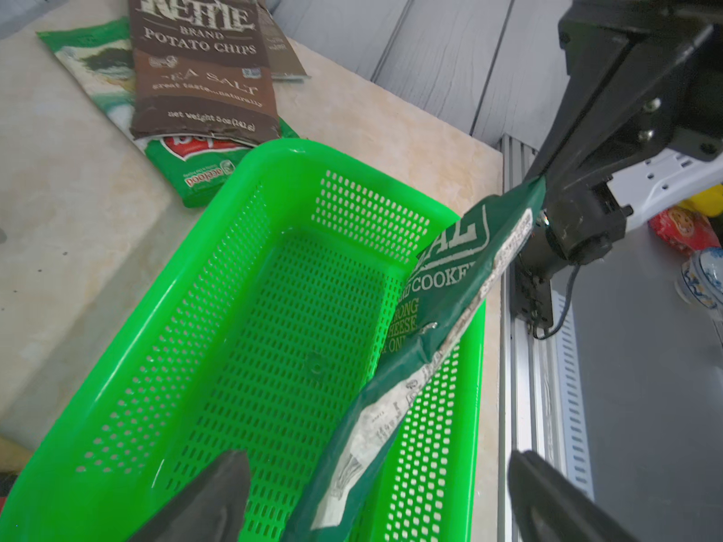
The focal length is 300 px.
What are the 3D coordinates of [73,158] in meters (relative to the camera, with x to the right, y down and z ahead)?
(-0.302, -0.110, 0.332)

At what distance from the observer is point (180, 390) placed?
246 mm

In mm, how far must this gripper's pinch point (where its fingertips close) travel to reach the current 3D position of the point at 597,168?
189

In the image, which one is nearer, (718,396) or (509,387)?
(509,387)

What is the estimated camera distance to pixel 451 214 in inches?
13.40

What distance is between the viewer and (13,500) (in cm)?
14.8

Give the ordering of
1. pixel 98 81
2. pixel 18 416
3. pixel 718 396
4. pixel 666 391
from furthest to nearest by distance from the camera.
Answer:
pixel 718 396 > pixel 666 391 > pixel 98 81 > pixel 18 416

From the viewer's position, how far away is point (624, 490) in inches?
14.28

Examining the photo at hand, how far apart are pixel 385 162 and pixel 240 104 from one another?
8.50 inches

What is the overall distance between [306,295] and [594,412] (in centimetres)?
41.9

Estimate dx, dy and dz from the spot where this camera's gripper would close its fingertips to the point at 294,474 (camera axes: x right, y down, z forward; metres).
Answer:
(-0.062, 0.114, 0.170)

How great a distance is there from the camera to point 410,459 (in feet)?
0.865

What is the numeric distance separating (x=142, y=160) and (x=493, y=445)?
505 millimetres

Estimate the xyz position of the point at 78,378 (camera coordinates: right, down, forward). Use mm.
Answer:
(-232, 83, 250)

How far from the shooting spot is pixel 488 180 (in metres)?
0.557

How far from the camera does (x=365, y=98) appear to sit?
21.51 inches

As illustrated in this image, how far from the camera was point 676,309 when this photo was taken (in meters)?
0.573

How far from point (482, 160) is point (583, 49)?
0.437 m

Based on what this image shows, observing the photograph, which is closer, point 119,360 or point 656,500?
point 119,360

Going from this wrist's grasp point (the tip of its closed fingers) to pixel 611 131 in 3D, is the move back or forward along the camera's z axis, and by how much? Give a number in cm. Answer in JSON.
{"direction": "forward", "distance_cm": 5.9}

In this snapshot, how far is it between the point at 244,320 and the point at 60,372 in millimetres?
142

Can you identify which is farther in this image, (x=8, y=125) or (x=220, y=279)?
(x=8, y=125)

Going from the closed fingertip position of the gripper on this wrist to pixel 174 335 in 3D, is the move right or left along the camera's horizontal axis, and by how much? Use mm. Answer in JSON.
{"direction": "left", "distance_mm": 139}

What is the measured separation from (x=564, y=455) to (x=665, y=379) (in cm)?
27.9

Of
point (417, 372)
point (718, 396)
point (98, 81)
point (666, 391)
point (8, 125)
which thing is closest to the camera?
point (417, 372)

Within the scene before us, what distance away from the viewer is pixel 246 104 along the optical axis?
39.6 cm

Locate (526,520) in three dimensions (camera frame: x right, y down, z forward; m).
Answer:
(0.042, 0.060, 0.074)
